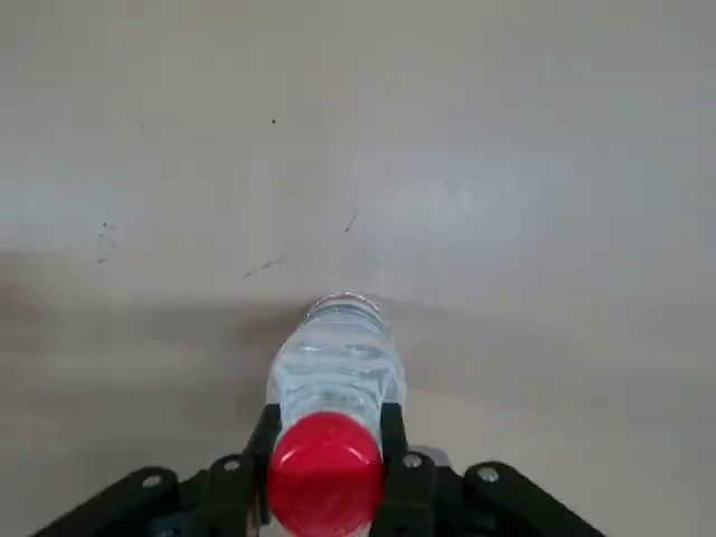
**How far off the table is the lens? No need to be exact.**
33 centimeters.

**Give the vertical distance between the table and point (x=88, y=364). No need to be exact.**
0 centimeters.

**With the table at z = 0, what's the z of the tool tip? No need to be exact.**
18 centimeters.

